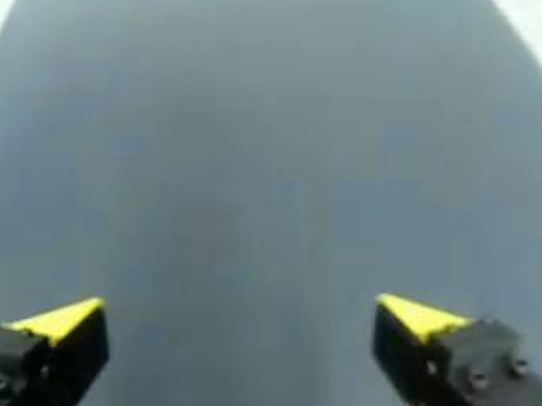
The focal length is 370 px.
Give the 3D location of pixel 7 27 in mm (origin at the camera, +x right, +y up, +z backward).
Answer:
(-299, 196, -311)

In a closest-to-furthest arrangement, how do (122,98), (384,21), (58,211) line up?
(58,211) < (122,98) < (384,21)

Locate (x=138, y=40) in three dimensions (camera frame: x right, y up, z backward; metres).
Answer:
(-0.125, 0.154, -0.314)

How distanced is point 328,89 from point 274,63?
0.179ft

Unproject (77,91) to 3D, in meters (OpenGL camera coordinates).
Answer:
(-0.170, 0.096, -0.285)

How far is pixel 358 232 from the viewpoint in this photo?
0.868 feet

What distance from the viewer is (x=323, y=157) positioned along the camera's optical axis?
11.25 inches

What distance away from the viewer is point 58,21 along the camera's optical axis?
0.318 metres

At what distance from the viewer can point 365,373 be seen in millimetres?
226

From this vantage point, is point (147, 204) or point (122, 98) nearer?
point (147, 204)

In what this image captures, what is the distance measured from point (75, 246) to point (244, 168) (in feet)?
0.447

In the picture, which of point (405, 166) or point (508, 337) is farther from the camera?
point (405, 166)

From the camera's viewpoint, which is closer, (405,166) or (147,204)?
(147,204)

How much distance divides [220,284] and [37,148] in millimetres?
185

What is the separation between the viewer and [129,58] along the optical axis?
30.5 centimetres

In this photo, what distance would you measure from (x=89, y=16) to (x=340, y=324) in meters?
0.375

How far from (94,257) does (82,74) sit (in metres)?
0.173

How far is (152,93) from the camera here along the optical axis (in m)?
0.292

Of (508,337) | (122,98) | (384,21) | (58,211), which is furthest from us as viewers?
(384,21)

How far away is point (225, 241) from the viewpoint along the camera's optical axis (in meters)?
0.251

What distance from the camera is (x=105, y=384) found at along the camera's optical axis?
20.2 cm

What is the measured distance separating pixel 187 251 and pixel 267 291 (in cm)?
6.0

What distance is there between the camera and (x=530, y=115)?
0.341 m
